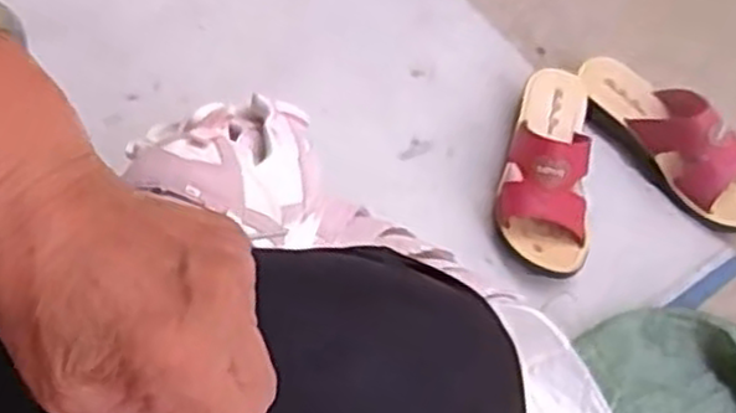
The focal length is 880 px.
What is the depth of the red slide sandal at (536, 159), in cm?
85.8
